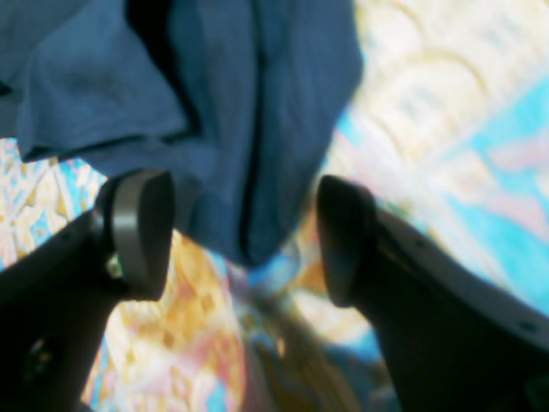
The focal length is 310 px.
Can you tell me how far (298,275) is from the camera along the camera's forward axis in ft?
0.360

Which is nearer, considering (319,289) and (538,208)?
(538,208)

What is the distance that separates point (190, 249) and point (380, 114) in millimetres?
88

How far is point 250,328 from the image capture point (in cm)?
11.8

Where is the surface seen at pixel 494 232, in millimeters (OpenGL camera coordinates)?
(55, -7, -85)

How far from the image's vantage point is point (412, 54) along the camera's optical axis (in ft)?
0.305

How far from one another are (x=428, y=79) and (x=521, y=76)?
0.065 ft

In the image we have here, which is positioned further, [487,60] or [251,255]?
[251,255]

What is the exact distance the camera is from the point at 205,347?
12.7 cm

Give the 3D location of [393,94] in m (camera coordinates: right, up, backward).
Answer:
(0.034, 0.032, -0.095)

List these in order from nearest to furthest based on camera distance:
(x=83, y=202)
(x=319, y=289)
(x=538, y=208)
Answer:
(x=538, y=208)
(x=319, y=289)
(x=83, y=202)

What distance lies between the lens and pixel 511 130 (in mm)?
83

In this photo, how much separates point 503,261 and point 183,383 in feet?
0.412

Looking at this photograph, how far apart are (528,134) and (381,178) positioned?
3.4 cm

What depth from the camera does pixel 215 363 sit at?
0.125 m

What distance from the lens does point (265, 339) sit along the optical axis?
0.115 meters

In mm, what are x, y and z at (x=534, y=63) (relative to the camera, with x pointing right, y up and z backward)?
(61, 34, -81)

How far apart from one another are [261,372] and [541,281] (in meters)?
0.088

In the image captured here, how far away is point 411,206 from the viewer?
0.304 feet

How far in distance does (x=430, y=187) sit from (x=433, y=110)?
0.068ft

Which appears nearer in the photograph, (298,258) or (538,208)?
(538,208)

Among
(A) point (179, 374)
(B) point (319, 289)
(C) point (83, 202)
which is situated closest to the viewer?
(B) point (319, 289)

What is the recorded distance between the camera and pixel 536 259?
0.081m
